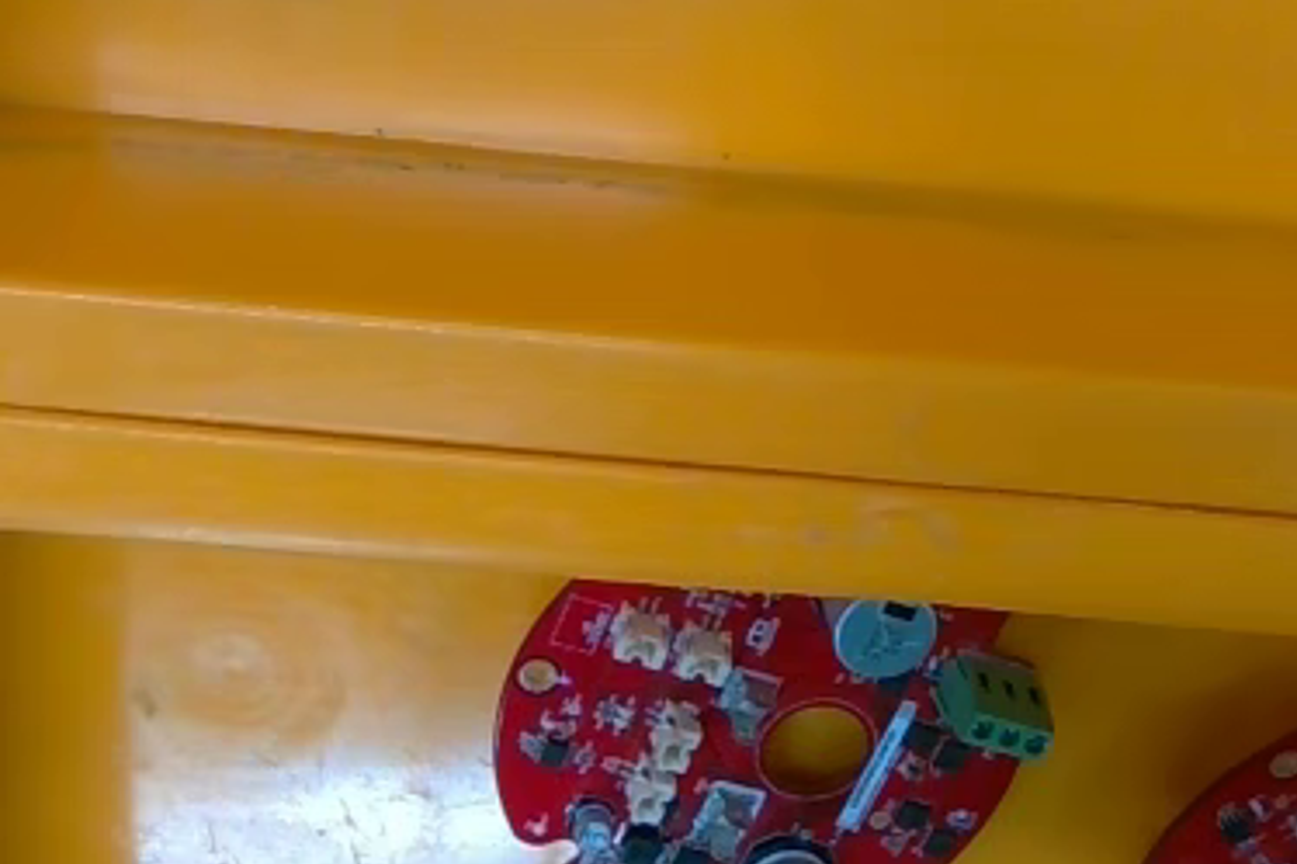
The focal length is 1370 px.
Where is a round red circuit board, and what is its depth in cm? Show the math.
Pixel: (674, 716)
Opposite edges: (496, 749), (1004, 789)
Apparent span = √((1004 − 496)² + (789 − 749)²) = 510 px
Physical span ≈ 8.9 cm
Depth = focal length × physical span ÷ apparent span = 1370 × 8.9 ÷ 510 = 23.9 cm
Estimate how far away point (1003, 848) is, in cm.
25.0
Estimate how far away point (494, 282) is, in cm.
16.2
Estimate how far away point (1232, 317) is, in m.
0.175
